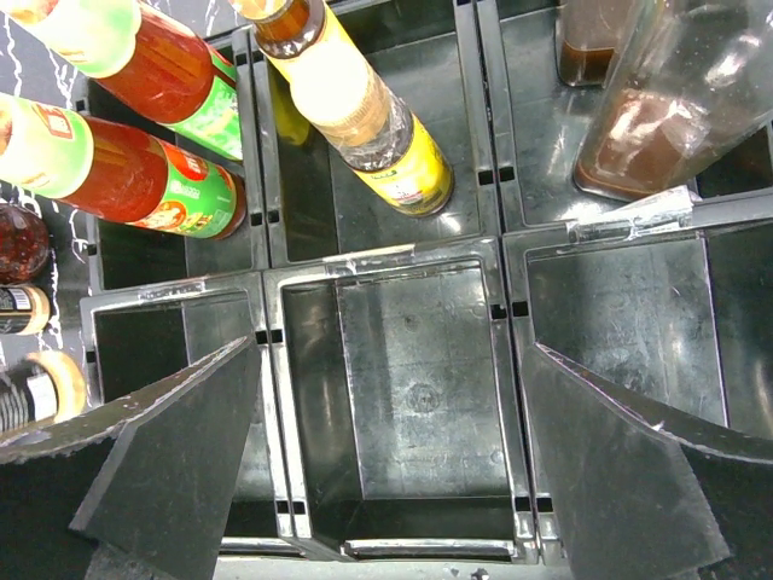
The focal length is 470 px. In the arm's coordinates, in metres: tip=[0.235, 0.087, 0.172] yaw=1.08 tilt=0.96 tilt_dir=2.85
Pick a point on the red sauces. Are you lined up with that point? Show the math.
Red sauces: at (181, 193)
Spot straight below the gripper: (457, 340)
Error right in the image ≈ -0.146 m
Error up in the image ≈ 0.086 m
Image right, in the arm's axes = (cos(yaw), sin(yaw)) = (cos(1.08), sin(1.08)) = (0.471, 0.882)
Image up, in the arm's axes = (-sin(yaw), cos(yaw)) = (-0.882, 0.471)
Move = error right × image right + error up × image up = -0.146 × (0.471, 0.882) + 0.086 × (-0.882, 0.471) = (-0.145, -0.088) m
Goal = tip + move = (0.235, 0.087) + (-0.145, -0.088) = (0.090, -0.001) m
Length of the move = √((-0.145)² + (-0.088)²) = 0.170 m
Lined up (within 0.02 m)? 0.170 ≥ 0.02, so no
